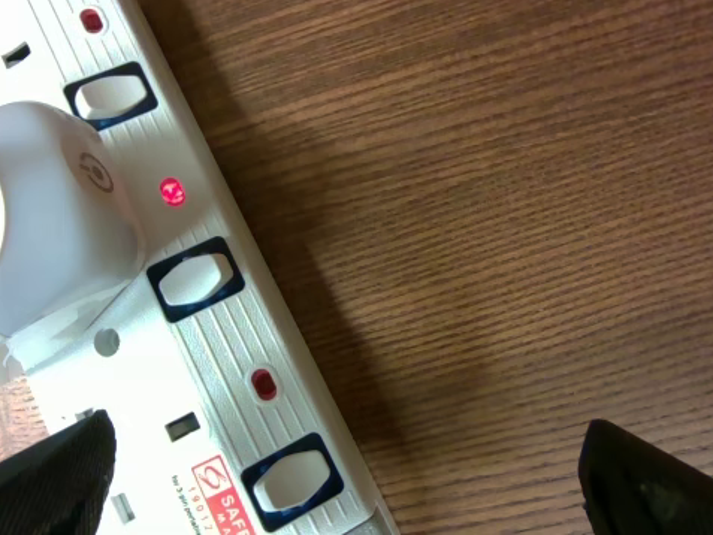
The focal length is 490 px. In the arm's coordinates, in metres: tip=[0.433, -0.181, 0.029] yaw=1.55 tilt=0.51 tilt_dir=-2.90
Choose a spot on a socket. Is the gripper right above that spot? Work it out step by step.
Socket: pixel (233, 356)
Spot straight below the gripper: (368, 400)
Error right in the picture: about -0.030 m
Error up in the picture: about 0.013 m
Picture right, in the arm's axes = (cos(yaw), sin(yaw)) = (cos(1.55), sin(1.55)) = (0.021, 1.000)
Picture up, in the arm's axes = (-sin(yaw), cos(yaw)) = (-1.000, 0.021)
Move = error right * picture right + error up * picture up = -0.030 * (0.021, 1.000) + 0.013 * (-1.000, 0.021) = (-0.014, -0.030) m
Target = tip + move = (0.433, -0.181) + (-0.014, -0.030) = (0.419, -0.211) m
Length of the move = sqrt((-0.014)^2 + (-0.030)^2) = 0.033 m
Lined up (within 0.02 m)? 0.033 >= 0.02, so no
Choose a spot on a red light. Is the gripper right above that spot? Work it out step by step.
Red light: pixel (174, 192)
Spot straight below the gripper: (368, 400)
Error right in the picture: about -0.048 m
Error up in the picture: about 0.054 m
Picture right, in the arm's axes = (cos(yaw), sin(yaw)) = (cos(1.55), sin(1.55)) = (0.021, 1.000)
Picture up, in the arm's axes = (-sin(yaw), cos(yaw)) = (-1.000, 0.021)
Move = error right * picture right + error up * picture up = -0.048 * (0.021, 1.000) + 0.054 * (-1.000, 0.021) = (-0.055, -0.047) m
Target = tip + move = (0.433, -0.181) + (-0.055, -0.047) = (0.378, -0.228) m
Length of the move = sqrt((-0.055)^2 + (-0.047)^2) = 0.072 m
Lined up (within 0.02 m)? 0.072 >= 0.02, so no
